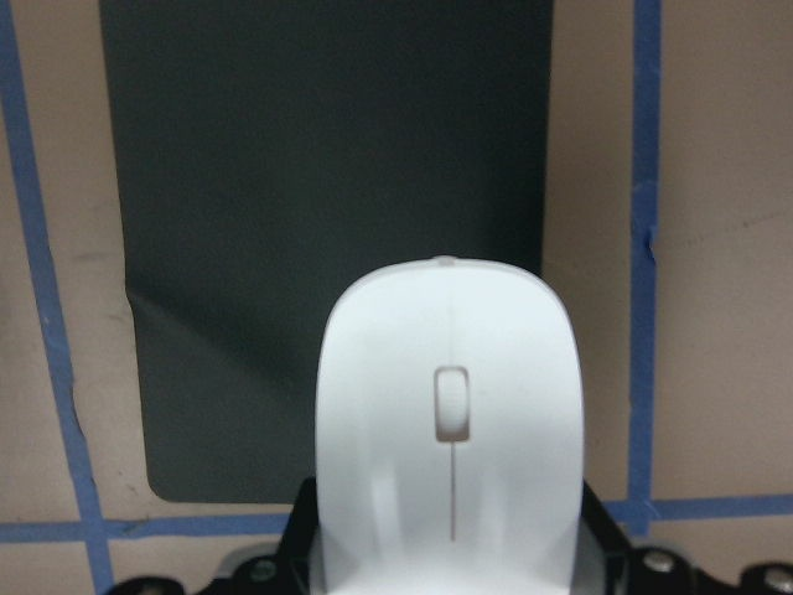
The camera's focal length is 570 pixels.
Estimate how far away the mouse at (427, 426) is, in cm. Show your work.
Real size ≈ 6.1 cm
Opposite edges: (317, 423), (583, 431)
Size in the image = √((583 - 317)² + (431 - 423)²) = 266 px
Distance from the camera = focal length · real size / size in the image = 570 · 6.1 / 266 = 13.1 cm
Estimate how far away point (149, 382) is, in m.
0.239
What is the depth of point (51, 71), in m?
0.215
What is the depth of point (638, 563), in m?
0.109
